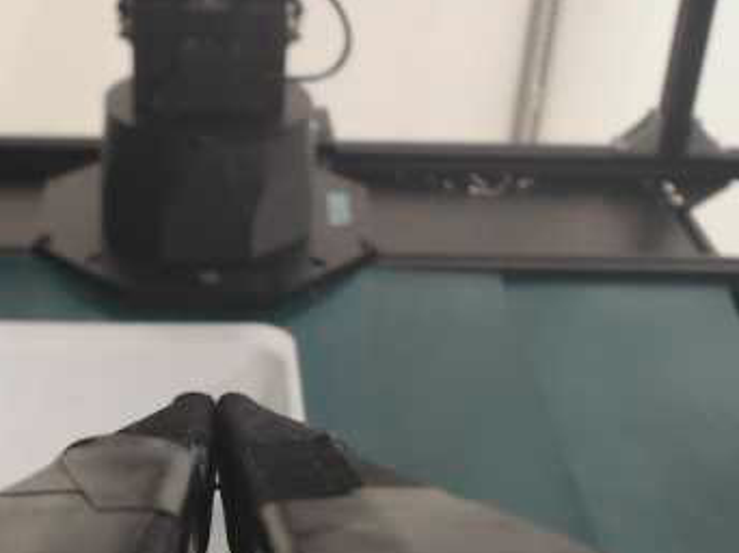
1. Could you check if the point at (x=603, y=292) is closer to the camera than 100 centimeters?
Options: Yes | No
Yes
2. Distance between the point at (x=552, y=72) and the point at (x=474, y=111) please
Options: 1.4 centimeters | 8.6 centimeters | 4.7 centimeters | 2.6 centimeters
8.6 centimeters
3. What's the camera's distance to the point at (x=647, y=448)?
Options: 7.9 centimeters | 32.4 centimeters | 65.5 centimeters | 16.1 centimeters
65.5 centimeters
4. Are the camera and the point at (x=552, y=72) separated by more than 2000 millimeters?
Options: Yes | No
No
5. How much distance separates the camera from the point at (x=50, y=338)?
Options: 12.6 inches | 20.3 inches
20.3 inches
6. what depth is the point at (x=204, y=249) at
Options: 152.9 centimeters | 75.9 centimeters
75.9 centimeters
